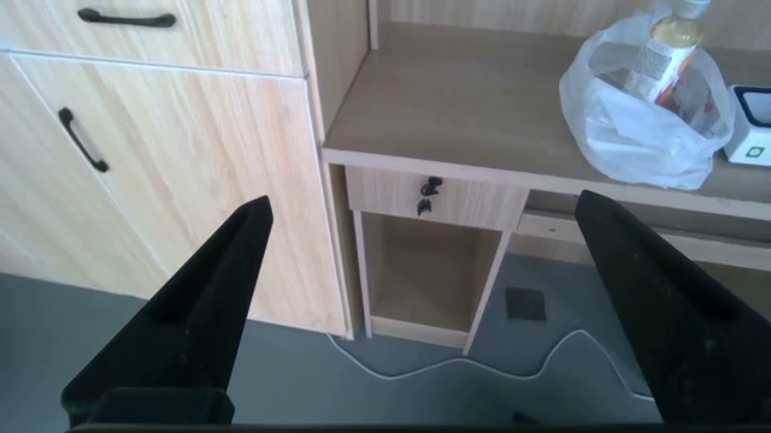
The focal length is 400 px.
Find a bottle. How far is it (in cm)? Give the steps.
Position in the image: (665, 54)
Opposite edges: (651, 38), (689, 57)
Apparent size = sqrt((689 - 651)^2 + (57 - 38)^2) = 42 px
True size ≈ 6.1 cm
Distance from the camera = focal length * true size / apparent size = 400 * 6.1 / 42 = 58.1 cm
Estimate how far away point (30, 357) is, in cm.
101.2
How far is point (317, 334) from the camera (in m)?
1.079
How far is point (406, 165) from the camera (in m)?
0.571
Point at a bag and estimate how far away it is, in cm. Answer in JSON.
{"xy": [641, 144], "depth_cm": 48.7}
